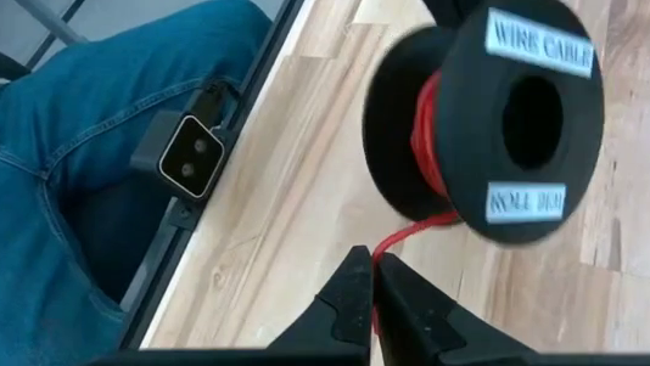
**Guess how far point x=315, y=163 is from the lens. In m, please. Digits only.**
0.266

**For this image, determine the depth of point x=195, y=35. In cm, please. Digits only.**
50.6

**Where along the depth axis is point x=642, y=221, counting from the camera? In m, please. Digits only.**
0.192

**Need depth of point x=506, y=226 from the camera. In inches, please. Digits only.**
3.8

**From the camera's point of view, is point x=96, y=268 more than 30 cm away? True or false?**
true

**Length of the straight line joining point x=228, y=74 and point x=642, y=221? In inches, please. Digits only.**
17.7

